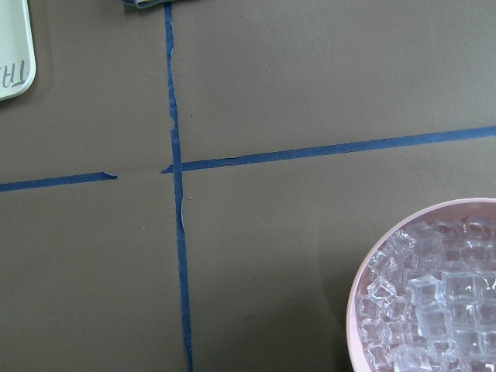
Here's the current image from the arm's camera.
> The ice at (426,288) — how wide is it in reality (centimeters)?
2.6
> What depth does the camera see the ice at (426,288) at (centimeters)?
31.6
> What's the distance from my viewpoint to the round pink bowl at (477,207) (centimeters)?
29.0
> Could you tell me how far apart the ice at (426,288) and the round pink bowl at (477,207) really are (centimeters)?
8.3
